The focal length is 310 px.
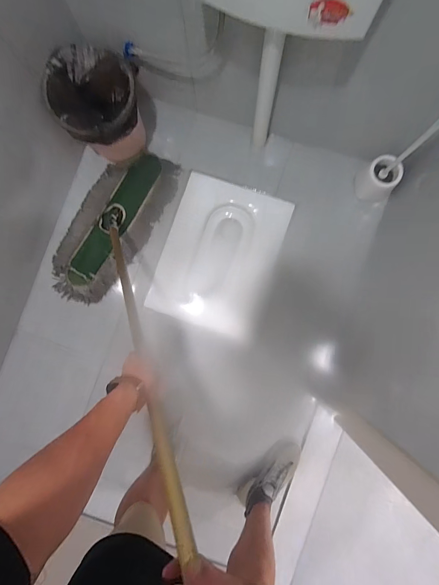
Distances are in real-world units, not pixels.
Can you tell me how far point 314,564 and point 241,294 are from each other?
1.38m

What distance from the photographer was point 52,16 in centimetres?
88.1

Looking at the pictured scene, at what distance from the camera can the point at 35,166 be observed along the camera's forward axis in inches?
39.49

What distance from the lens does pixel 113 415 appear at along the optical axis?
0.44m

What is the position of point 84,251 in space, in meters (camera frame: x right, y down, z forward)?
(-0.503, -0.152, 1.159)

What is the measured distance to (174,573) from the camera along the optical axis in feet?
1.21

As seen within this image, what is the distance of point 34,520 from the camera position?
31.4 centimetres

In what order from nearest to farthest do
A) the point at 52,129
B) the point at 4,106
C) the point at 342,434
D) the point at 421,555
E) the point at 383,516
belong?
the point at 4,106, the point at 52,129, the point at 421,555, the point at 383,516, the point at 342,434

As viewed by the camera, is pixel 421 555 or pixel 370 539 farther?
pixel 370 539

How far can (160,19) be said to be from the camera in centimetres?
109.0

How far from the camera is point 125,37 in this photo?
1.06 metres

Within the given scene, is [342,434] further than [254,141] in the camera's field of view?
Yes

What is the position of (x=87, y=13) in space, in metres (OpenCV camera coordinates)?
(-0.405, -0.854, 0.955)

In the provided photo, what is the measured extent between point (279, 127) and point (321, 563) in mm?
1963

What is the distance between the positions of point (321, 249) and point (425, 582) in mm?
1411

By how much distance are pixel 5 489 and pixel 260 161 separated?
121.5cm

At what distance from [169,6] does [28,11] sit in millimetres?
485

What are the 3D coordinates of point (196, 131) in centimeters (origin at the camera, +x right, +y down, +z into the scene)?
(-8.8, -60.9, 117.9)

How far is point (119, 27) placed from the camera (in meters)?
1.04

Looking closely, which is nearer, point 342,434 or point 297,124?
point 297,124

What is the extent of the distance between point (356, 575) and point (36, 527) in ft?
5.68

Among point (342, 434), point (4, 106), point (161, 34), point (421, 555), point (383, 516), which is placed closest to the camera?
point (4, 106)

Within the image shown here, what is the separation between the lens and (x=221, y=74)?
954 millimetres
